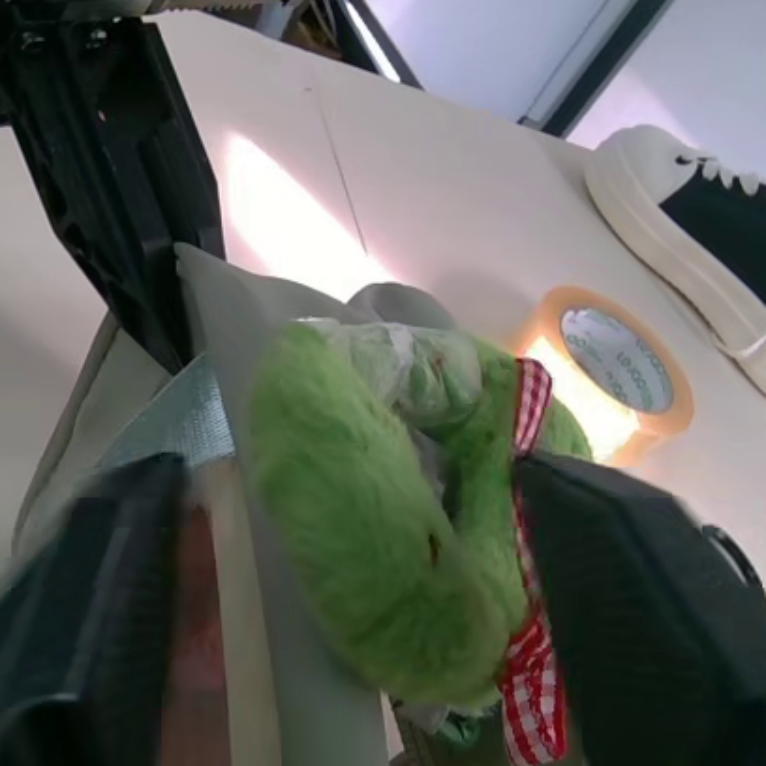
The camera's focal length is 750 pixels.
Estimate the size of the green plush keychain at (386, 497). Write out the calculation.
Actual size: about 5.0 cm
Endpoints: (379, 323), (395, 696)
Size in the image = sqrt((395 - 379)^2 + (696 - 323)^2) = 373 px
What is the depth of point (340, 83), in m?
0.53
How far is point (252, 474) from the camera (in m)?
0.09
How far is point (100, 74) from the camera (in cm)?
15.0
